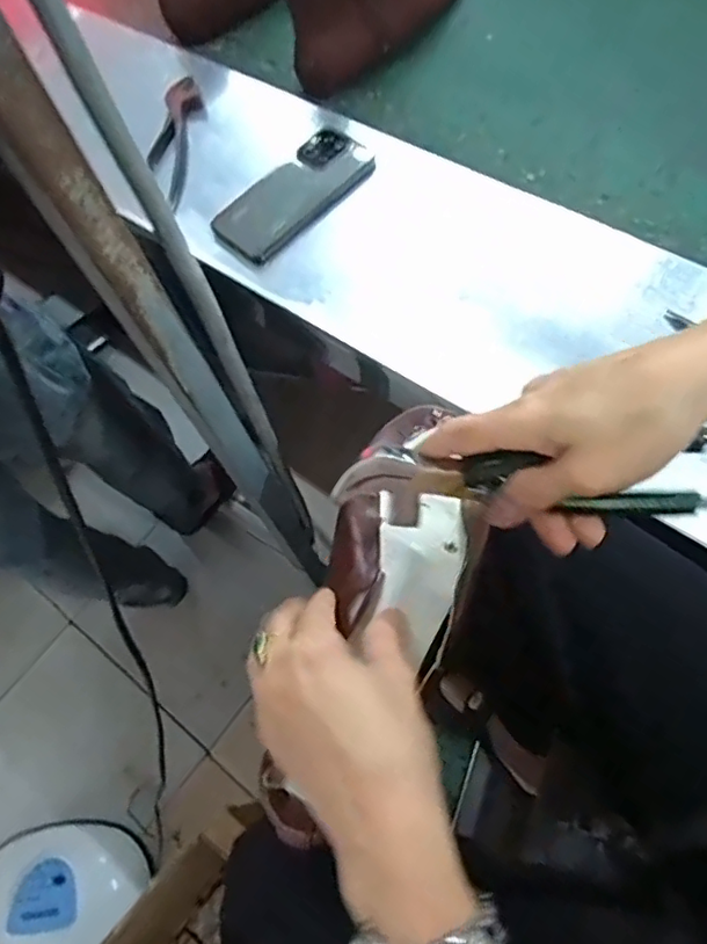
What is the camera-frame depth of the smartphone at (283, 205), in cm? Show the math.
Edges: (232, 250), (359, 143)
Real size parallel to the image plane ≈ 17.1 cm
Apparent size = √((359 - 232)² + (250 - 143)²) = 166 px
Focal length ≈ 670 px
Distance = focal length × real size / apparent size = 670 × 17.1 / 166 = 69.0 cm
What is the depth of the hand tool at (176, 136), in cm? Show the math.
Edges: (197, 85), (169, 202)
Real size parallel to the image plane ≈ 13.6 cm
Apparent size = √((197 - 169)² + (202 - 85)²) = 120 px
Distance = focal length × real size / apparent size = 670 × 13.6 / 120 = 75.9 cm
